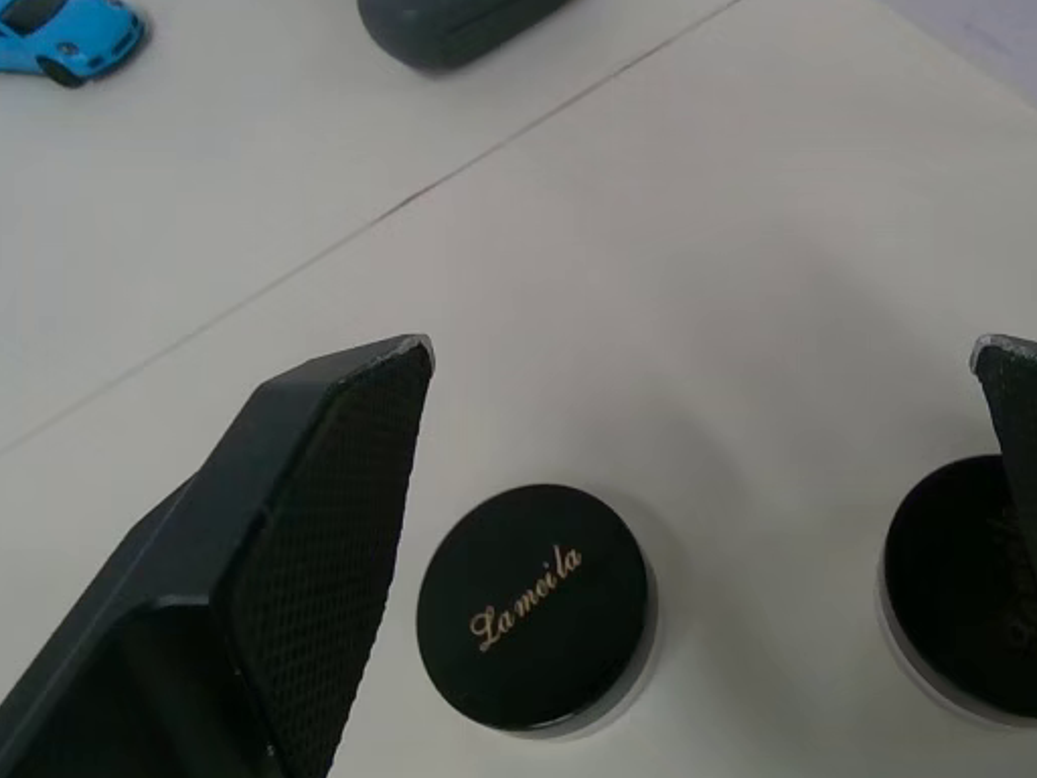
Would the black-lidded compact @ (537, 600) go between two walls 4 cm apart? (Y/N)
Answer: N
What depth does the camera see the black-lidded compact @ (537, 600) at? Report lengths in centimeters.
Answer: 16.8 cm
